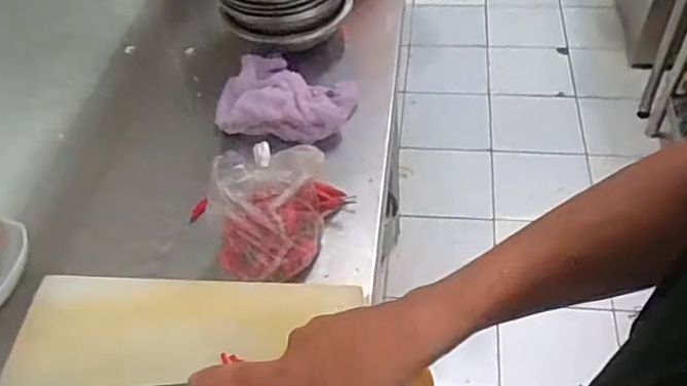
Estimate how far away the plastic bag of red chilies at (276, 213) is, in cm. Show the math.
Edge pixels: (206, 202), (347, 202)
Physical span: about 13.8 cm
Span in the image = 347 - 206 = 141 px
Focal length: about 600 px
Depth = focal length * physical span / span in the image = 600 * 13.8 / 141 = 58.7 cm
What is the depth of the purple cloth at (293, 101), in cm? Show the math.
Edge pixels: (221, 92), (354, 112)
Physical span: about 16.7 cm
Span in the image = sqrt((354 - 221)^2 + (112 - 92)^2) = 134 px
Depth = focal length * physical span / span in the image = 600 * 16.7 / 134 = 74.8 cm
